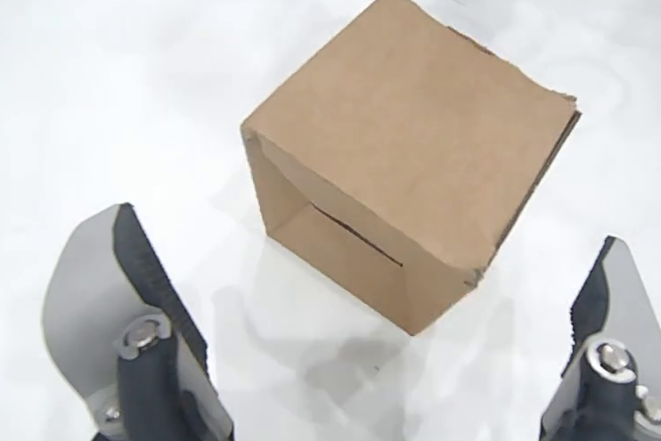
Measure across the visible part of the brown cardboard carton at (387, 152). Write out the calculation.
Real span ≈ 8.1 cm
Endpoints: (279, 87), (510, 227)
Span in pixels = √((510 - 279)² + (227 - 87)²) = 270 px
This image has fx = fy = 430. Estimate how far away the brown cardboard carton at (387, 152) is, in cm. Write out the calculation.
Distance = focal length × real span / span in pixels = 430 × 8.1 / 270 = 12.9 cm
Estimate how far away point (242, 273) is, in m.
0.18
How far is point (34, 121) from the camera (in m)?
0.20
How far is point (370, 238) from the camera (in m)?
0.13
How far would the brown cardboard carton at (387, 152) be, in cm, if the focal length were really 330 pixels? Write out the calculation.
Distance = focal length × real span / span in pixels = 330 × 8.1 / 270 = 9.9 cm
